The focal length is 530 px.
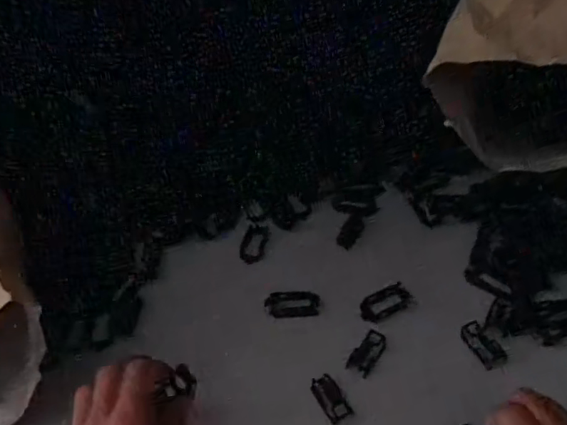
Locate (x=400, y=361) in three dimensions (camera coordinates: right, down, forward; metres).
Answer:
(0.099, 0.127, 0.454)

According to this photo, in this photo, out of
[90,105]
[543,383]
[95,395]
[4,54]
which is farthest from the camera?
[90,105]

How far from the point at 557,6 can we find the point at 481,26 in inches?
2.84

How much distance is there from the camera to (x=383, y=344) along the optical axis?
1.518 feet

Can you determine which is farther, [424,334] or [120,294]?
[120,294]

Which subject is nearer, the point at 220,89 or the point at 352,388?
the point at 352,388

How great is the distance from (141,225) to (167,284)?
0.218 ft

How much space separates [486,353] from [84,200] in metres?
0.40

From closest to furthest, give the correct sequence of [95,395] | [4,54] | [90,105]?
[95,395], [4,54], [90,105]

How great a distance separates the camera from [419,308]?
0.49m

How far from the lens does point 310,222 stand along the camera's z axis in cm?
58.3

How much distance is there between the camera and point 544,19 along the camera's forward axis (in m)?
0.49

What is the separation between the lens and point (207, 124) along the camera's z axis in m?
0.57

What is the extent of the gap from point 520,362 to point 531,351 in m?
0.02

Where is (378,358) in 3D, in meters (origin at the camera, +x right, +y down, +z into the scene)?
(0.081, 0.125, 0.459)

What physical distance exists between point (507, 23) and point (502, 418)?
344mm

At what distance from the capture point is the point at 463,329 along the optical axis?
1.539 ft

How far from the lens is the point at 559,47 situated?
476 millimetres

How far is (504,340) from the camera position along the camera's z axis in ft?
1.51

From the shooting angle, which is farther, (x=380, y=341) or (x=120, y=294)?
(x=120, y=294)

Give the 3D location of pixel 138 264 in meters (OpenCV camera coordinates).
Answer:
(-0.148, 0.053, 0.542)

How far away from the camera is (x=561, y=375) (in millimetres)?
435

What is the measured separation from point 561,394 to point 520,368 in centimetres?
3.4
